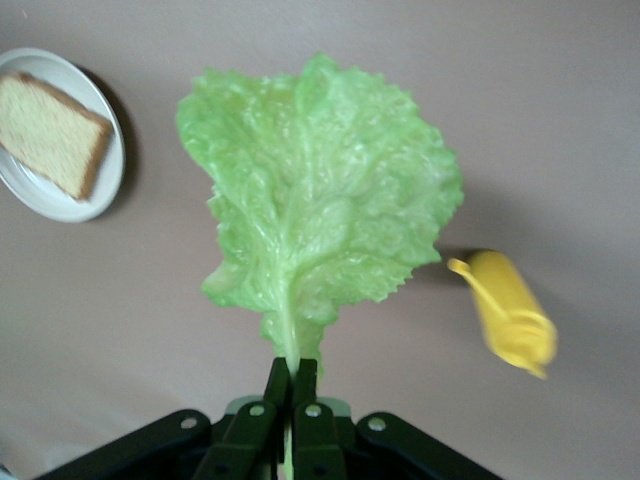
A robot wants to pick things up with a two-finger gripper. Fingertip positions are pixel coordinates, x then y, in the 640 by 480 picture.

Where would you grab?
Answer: [[461, 324], [573, 330]]

